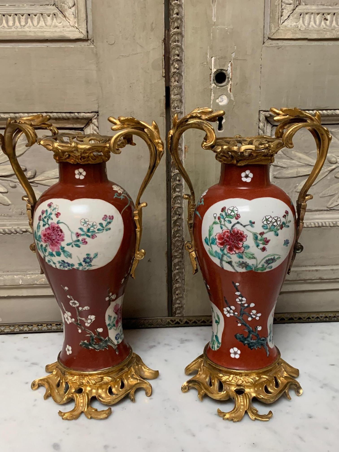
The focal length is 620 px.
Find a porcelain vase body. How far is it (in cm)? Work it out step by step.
Position in the image: (87, 262)
Edge pixels: (80, 164), (94, 369)
Apparent span = √((94 − 80)² + (369 − 164)²) = 205 px
Actual span ≈ 24.1 cm
Distance from the camera = focal length × actual span / apparent span = 620 × 24.1 / 205 = 72.9 cm
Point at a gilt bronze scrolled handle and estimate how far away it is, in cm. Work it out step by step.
Position in the image: (172, 144)
Edge pixels: (193, 272), (195, 108)
Apparent span = √((195 − 193)² + (272 − 108)²) = 164 px
Actual span ≈ 19.1 cm
Distance from the camera = focal length × actual span / apparent span = 620 × 19.1 / 164 = 72.2 cm
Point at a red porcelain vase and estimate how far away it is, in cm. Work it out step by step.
Position in the image: (245, 257)
Edge pixels: (238, 418), (272, 110)
Apparent span = √((272 − 238)² + (418 − 110)²) = 310 px
Actual span ≈ 36.6 cm
Distance from the camera = focal length × actual span / apparent span = 620 × 36.6 / 310 = 73.2 cm
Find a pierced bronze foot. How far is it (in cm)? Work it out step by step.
Position in the image: (96, 386)
Edge pixels: (31, 388), (158, 375)
Apparent span = √((158 − 31)² + (388 − 375)²) = 128 px
Actual span ≈ 15.6 cm
Distance from the camera = focal length × actual span / apparent span = 620 × 15.6 / 128 = 75.6 cm
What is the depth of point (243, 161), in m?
0.72
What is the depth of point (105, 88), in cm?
84.6
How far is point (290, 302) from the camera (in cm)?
94.5
